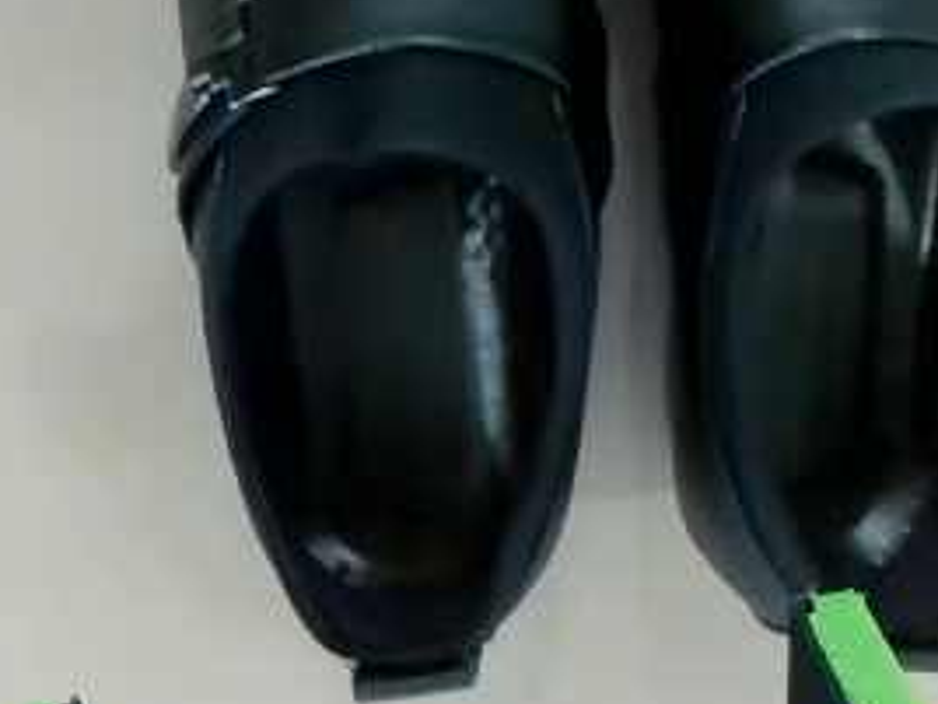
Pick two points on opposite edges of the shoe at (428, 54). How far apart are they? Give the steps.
Actual span ≈ 7.5 cm
Edges: (187, 54), (603, 54)
Apparent span = 603 - 187 = 416 px
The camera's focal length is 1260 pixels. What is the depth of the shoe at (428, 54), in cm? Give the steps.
Depth = focal length · actual span / apparent span = 1260 · 7.5 / 416 = 22.7 cm
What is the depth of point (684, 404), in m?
0.26
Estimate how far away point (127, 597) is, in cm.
33.6
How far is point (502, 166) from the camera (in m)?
0.20
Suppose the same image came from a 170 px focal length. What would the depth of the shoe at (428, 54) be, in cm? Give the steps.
Depth = focal length · actual span / apparent span = 170 · 7.5 / 416 = 3.1 cm
